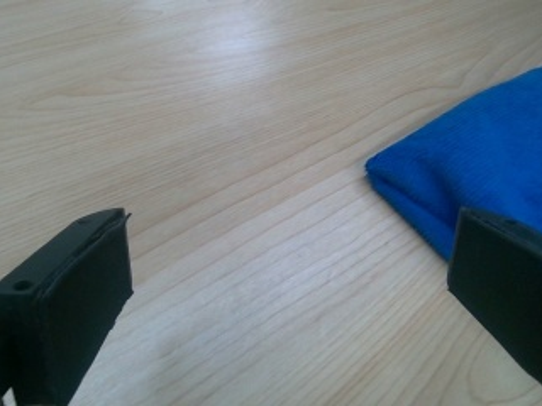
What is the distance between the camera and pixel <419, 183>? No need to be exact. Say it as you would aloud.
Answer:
seven inches
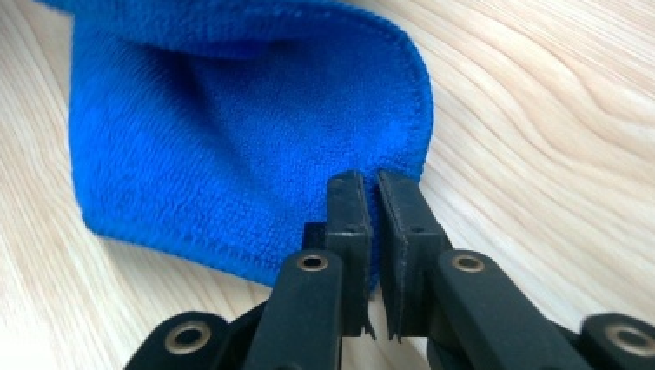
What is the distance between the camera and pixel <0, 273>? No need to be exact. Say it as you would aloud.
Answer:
five inches
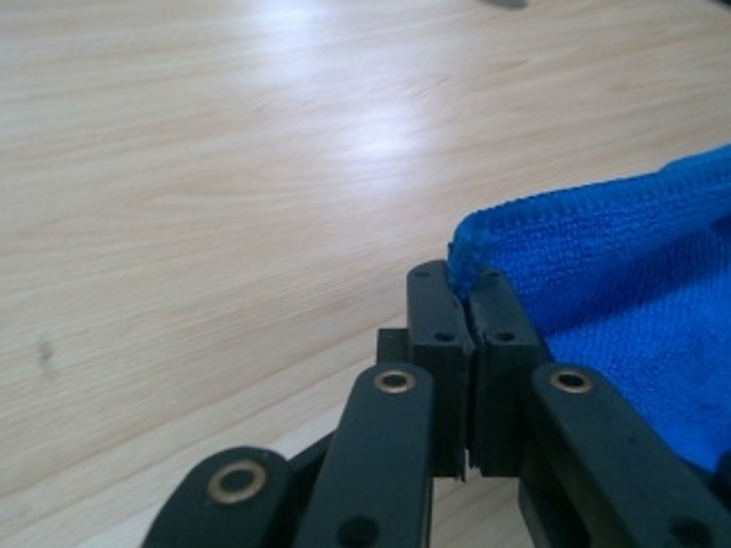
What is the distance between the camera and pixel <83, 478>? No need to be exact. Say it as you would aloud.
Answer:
six inches
